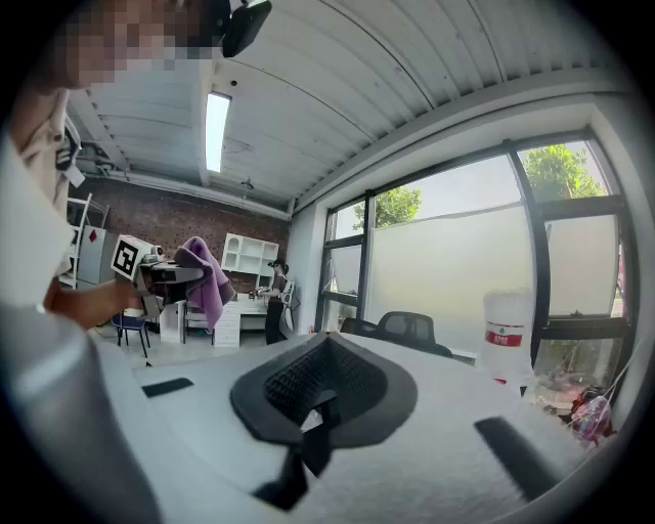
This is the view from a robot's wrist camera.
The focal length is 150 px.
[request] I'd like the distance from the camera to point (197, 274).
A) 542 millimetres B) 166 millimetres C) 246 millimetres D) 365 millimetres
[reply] C
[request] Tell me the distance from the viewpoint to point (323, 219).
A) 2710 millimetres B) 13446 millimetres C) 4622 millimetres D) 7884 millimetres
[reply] A
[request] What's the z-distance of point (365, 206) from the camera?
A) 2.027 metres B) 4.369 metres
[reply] A
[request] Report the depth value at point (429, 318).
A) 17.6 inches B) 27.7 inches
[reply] B
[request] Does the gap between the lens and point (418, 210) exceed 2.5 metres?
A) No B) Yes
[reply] A
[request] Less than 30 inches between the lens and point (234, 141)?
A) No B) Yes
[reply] A
